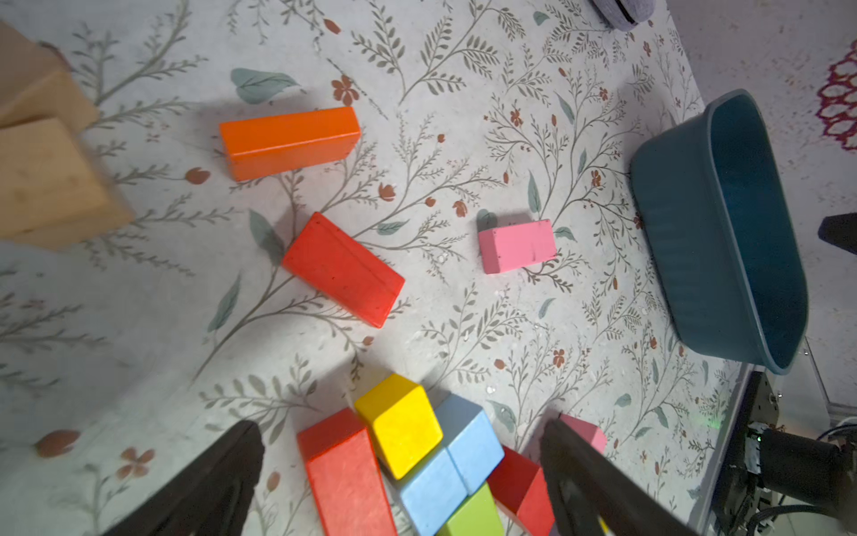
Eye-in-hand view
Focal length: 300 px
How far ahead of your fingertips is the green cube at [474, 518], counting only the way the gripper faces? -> 2.2 cm.
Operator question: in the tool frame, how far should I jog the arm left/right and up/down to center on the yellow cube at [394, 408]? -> Left 0.6 cm, down 3.5 cm.
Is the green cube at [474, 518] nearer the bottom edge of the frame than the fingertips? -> Yes.
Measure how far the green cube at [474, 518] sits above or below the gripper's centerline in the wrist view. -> Down 9.4 cm.
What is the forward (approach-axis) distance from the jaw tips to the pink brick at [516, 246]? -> 13.1 cm.
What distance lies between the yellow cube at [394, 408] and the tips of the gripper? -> 5.2 cm.
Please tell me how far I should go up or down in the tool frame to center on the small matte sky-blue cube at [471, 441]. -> Down 6.3 cm.
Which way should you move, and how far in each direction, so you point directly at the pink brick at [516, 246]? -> Right 7.6 cm, up 0.4 cm.
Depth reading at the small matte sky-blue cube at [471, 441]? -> 16.0 cm.
